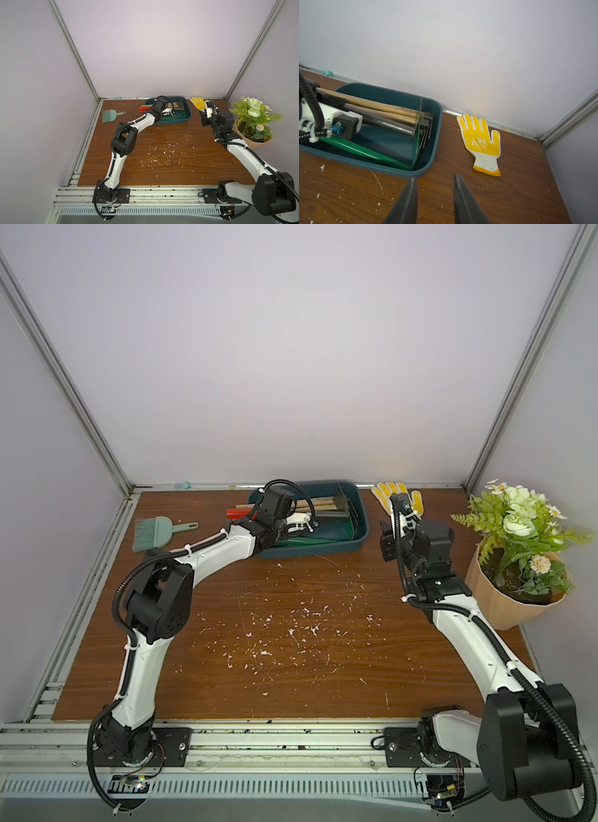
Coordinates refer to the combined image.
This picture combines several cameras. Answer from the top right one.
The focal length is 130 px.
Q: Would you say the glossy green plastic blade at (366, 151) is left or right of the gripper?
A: left
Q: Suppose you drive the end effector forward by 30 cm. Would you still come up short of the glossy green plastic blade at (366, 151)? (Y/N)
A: N.
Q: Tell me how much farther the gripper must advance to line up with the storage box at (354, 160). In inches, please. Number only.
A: 5.2
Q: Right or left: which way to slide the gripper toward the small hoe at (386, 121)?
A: left
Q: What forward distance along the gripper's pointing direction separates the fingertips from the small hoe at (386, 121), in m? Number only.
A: 0.258
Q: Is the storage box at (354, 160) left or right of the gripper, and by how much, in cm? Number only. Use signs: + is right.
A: -16.8
